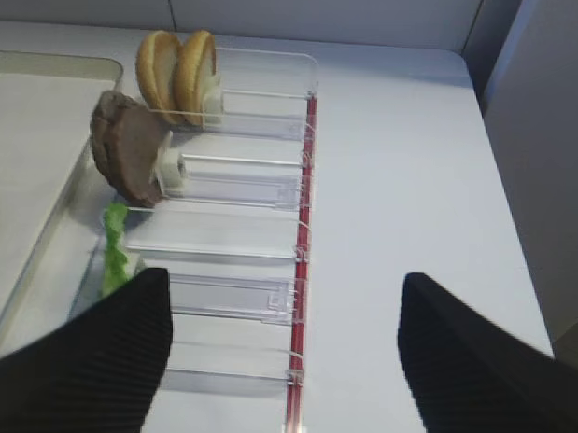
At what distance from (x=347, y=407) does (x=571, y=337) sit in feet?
3.003

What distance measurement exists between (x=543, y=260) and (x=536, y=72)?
0.402 m

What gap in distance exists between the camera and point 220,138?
1.646ft

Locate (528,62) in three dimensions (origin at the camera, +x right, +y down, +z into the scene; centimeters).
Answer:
(27.6, -17.7, 52.2)

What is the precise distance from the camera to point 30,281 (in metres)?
0.394

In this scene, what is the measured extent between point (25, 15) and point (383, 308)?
2.011 ft

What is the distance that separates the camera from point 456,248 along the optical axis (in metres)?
0.423

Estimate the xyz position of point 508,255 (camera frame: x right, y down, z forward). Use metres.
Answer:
(0.201, 0.035, 0.421)

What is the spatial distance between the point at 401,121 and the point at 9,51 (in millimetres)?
477

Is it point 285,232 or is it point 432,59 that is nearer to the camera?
point 285,232

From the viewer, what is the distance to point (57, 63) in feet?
1.809

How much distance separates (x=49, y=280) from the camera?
395mm

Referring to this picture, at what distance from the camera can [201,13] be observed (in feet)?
1.982

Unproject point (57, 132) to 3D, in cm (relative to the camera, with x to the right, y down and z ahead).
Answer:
(-25.1, -9.2, 49.7)

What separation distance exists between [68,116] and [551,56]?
549 mm

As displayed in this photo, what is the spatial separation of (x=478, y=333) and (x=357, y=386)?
28.3cm

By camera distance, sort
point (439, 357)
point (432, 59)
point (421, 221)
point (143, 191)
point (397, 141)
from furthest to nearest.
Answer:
point (432, 59), point (397, 141), point (421, 221), point (143, 191), point (439, 357)

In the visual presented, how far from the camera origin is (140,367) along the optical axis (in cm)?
10.0

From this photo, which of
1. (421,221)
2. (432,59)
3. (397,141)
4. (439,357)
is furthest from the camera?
(432,59)

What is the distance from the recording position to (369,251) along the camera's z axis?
0.419m

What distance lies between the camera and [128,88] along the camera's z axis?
1.795ft

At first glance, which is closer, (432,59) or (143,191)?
(143,191)

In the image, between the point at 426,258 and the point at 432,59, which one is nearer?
the point at 426,258
